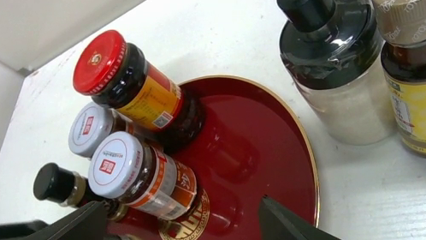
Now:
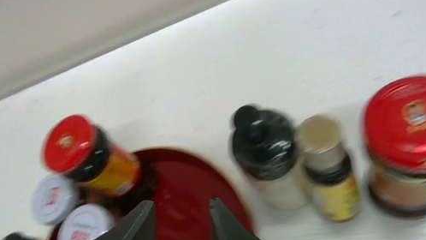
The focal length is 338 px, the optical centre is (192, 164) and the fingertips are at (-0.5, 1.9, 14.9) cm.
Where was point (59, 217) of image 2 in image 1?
[91, 146]
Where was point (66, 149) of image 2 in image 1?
[94, 67]
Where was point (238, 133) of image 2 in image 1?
[289, 25]
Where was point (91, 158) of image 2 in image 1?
[120, 77]
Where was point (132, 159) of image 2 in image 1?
[173, 88]
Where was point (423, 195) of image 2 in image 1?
out of view
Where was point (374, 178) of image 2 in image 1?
out of view
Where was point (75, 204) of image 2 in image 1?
[108, 133]
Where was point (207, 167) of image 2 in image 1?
[263, 95]
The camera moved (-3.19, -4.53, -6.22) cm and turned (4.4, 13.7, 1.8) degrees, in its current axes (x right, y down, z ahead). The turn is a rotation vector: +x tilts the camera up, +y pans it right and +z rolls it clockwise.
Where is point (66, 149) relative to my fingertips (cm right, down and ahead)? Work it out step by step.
Match in image 1: (94, 67)
Lens distortion: small
Without the rotation = (94, 67) rotated by (-4.4, -13.7, -1.8) degrees = (-2, 91)
Shift in x = -2 - 66 = -68 px
Pixels from centre = -2 - 192 = -194 px
Depth = (focal length · move right - pixels from centre · move ahead) / shift = (338 · (-3.19) - (-194) · (-6.22)) / (-68) = (-1078.22 - 1206.68) / (-68) = -2284.9 / (-68) = 33.6 cm
Right of the camera = (x - centre x) · depth / focal length = (66 - 192) · 33.6 / 338 = -12.5 cm
Down from the camera = (y - centre y) · depth / focal length = (149 - 164) · 33.6 / 338 = -1.5 cm
From the fingertips = (right, down, depth) - fingertips = (-12.5, -1.5, 33.6) - (-0.5, 1.9, 14.9) = (-12.0, -3.4, 18.7) cm
Between the fingers? no
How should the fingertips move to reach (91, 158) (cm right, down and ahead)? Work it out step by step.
Match in image 1: (120, 77)
Lens distortion: small
Without the rotation = (120, 77) rotated by (-4.4, -13.7, -1.8) degrees = (29, 102)
Shift in x = 29 - 91 = -62 px
Pixels from centre = 29 - 192 = -163 px
Depth = (focal length · move right - pixels from centre · move ahead) / shift = (338 · (-3.19) - (-163) · (-6.22)) / (-62) = (-1078.22 - 1013.86) / (-62) = -2092.08 / (-62) = 33.7 cm
Right of the camera = (x - centre x) · depth / focal length = (91 - 192) · 33.7 / 338 = -10.1 cm
Down from the camera = (y - centre y) · depth / focal length = (158 - 164) · 33.7 / 338 = -0.6 cm
From the fingertips = (right, down, depth) - fingertips = (-10.1, -0.6, 33.7) - (-0.5, 1.9, 14.9) = (-9.6, -2.5, 18.8) cm
Between the fingers? no
